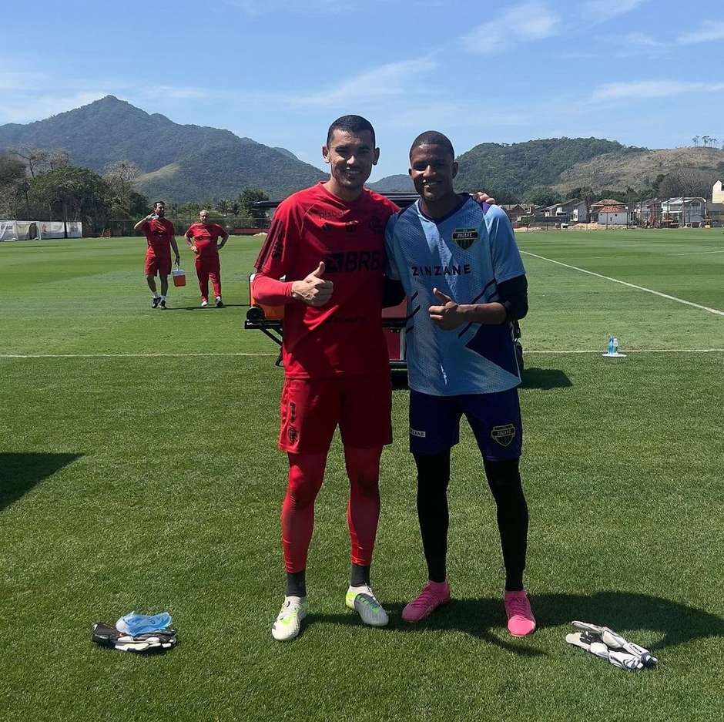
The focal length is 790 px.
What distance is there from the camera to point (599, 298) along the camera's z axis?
15.8 metres

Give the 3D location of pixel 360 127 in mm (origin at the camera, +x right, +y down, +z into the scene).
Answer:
(-5, -966, 3254)

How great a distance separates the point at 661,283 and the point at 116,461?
1610 cm

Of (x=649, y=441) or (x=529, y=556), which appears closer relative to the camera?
(x=529, y=556)

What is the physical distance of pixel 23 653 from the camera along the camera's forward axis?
124 inches

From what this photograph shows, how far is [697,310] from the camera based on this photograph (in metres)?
13.5

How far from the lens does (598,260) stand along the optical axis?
28188 millimetres

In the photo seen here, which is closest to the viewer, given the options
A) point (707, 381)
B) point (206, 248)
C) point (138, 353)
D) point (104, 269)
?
point (707, 381)

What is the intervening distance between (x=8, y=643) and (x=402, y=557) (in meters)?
1.85

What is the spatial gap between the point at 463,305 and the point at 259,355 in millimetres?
6944

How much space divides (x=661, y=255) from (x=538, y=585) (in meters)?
28.6

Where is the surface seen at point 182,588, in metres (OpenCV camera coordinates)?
(-0.85, 1.07, 3.71)

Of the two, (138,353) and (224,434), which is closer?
(224,434)

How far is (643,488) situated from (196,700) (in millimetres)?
3193

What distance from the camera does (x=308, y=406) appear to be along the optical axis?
3.33m

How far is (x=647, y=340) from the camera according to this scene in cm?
1045

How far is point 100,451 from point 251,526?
6.39ft

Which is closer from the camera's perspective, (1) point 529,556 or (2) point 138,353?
(1) point 529,556

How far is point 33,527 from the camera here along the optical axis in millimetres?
4434

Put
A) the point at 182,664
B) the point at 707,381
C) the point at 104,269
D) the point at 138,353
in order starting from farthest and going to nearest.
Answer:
the point at 104,269 > the point at 138,353 > the point at 707,381 > the point at 182,664

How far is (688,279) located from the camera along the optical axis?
64.1 feet

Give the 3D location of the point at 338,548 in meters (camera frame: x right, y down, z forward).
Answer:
(-0.12, 0.99, 4.15)

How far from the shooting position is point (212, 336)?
1163cm
